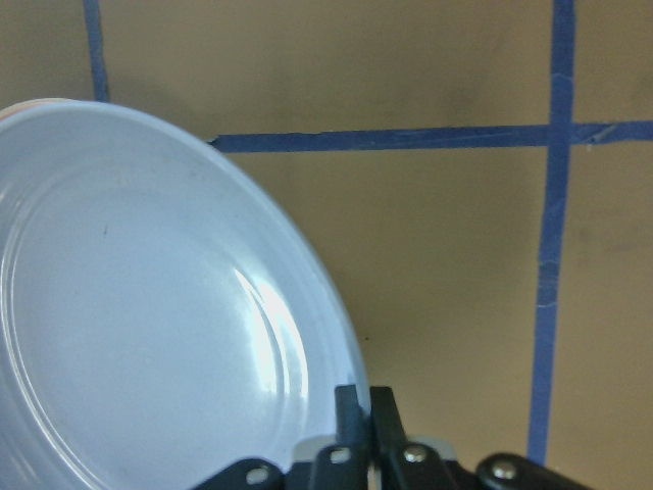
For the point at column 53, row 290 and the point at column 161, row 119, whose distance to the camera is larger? the point at column 161, row 119
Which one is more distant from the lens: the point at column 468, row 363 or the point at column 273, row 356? the point at column 468, row 363
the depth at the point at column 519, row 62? 8.7 inches
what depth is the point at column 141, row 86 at 10.5 inches
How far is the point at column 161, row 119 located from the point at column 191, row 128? 0.7 inches
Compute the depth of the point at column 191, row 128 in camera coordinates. 10.4 inches
